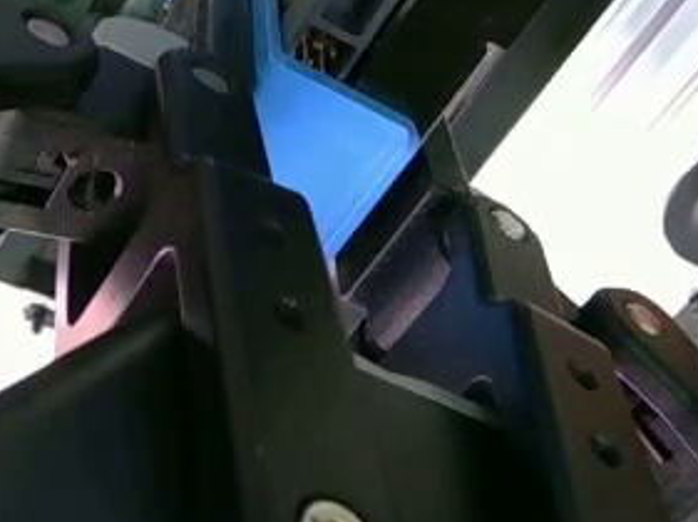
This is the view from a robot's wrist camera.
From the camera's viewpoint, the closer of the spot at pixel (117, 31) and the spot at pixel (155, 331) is the spot at pixel (155, 331).
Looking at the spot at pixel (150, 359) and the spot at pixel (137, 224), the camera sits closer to the spot at pixel (150, 359).
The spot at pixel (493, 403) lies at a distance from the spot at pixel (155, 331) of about 3.7 cm.
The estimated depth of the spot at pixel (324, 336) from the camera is 8.3 cm.
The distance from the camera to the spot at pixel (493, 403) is 10.2 cm.
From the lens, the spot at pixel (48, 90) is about 9.9 cm away.
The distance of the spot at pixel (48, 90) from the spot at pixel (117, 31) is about 2.5 cm.
